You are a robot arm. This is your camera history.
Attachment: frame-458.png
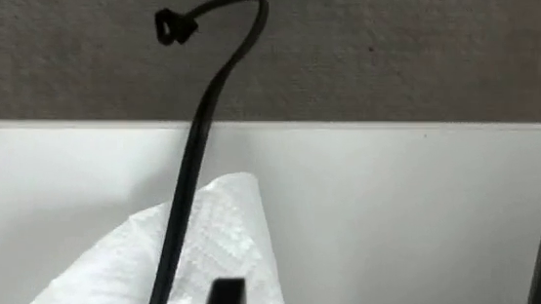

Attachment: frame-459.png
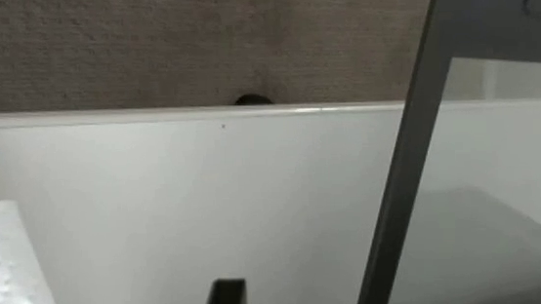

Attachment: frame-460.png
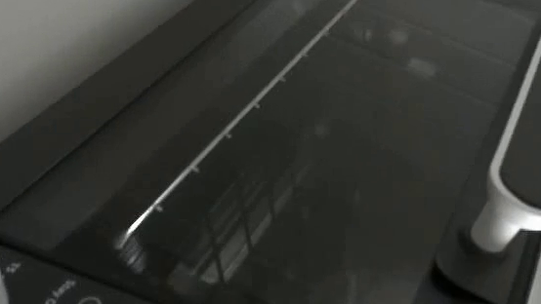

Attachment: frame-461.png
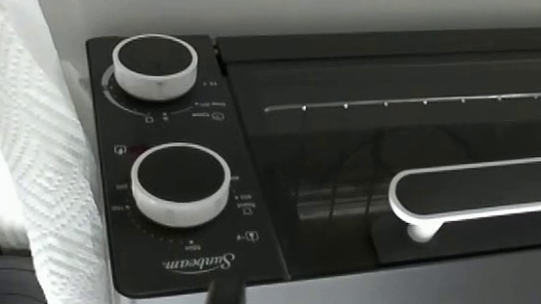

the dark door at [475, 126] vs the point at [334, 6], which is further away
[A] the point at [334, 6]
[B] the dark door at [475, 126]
A
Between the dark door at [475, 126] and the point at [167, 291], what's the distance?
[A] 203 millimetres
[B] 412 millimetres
A
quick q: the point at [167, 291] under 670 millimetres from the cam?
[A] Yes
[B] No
A
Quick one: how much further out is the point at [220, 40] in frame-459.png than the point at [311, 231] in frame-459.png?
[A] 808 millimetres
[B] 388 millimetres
A
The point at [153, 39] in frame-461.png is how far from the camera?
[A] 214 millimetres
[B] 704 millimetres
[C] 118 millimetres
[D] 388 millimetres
D
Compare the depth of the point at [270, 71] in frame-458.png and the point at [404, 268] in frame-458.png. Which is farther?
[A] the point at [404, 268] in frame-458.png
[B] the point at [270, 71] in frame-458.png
B
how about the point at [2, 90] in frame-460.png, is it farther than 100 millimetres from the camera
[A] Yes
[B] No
A
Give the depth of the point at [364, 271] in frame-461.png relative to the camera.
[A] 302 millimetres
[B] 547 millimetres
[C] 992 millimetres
A
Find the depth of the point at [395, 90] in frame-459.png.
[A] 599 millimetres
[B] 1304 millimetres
B
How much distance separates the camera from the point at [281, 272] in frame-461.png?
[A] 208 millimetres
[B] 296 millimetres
B
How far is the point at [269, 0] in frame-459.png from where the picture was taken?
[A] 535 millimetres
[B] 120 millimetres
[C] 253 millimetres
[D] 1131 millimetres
D
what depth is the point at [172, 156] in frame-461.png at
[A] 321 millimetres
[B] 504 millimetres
A
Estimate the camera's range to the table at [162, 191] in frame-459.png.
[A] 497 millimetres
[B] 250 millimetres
B
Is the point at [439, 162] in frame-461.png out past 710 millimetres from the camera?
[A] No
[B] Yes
A
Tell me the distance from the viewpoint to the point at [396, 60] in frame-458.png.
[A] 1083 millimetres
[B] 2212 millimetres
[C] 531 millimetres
A
